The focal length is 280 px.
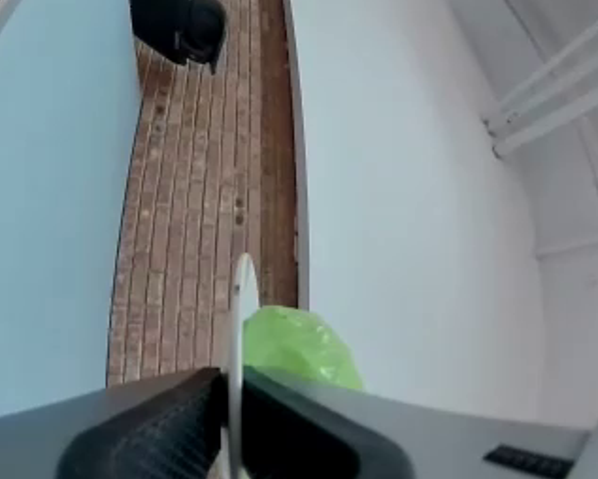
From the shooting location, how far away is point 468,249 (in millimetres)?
1339

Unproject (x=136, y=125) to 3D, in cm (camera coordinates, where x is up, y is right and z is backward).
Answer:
(45.3, -61.2, -93.2)

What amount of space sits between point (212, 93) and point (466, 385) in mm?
1737

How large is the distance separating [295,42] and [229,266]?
108.5 cm

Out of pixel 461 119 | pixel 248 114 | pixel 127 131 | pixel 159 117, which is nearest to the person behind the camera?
pixel 127 131

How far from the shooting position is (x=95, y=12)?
36.9 centimetres

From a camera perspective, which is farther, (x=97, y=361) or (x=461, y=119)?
(x=461, y=119)

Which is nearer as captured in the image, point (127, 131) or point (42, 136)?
point (42, 136)

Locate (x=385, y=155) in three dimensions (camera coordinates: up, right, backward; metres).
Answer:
(0.360, 0.386, -1.235)

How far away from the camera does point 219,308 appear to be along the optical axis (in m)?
0.950

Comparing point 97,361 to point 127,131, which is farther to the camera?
point 127,131

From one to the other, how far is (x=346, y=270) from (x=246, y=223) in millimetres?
404

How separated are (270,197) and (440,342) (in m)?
0.931

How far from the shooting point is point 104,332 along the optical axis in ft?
2.350

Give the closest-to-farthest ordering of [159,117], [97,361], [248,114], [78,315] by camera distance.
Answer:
1. [78,315]
2. [97,361]
3. [159,117]
4. [248,114]

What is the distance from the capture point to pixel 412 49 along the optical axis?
1.573 metres

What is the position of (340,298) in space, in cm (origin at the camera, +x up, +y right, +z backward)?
(-20.6, 14.7, -100.0)

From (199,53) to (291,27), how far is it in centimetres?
66.0

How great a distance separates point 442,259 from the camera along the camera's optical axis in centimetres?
124.7

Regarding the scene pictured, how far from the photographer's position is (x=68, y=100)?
13.85 inches

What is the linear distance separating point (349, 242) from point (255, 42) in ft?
3.655

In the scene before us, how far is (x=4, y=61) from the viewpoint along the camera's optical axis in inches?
6.57

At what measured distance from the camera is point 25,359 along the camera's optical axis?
0.886ft
